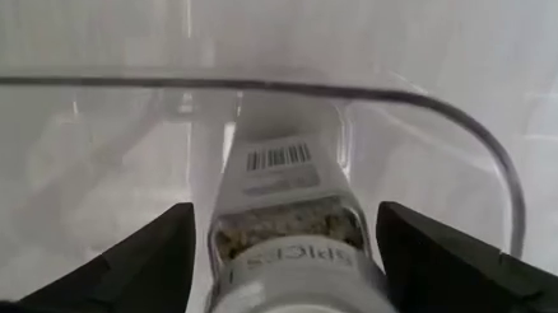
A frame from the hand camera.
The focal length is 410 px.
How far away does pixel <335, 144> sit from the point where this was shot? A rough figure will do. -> Roughly 194 mm
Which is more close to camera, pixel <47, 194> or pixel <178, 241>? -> Pixel <178, 241>
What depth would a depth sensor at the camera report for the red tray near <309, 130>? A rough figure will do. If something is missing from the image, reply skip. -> skip
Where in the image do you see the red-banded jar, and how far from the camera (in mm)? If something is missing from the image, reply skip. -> skip
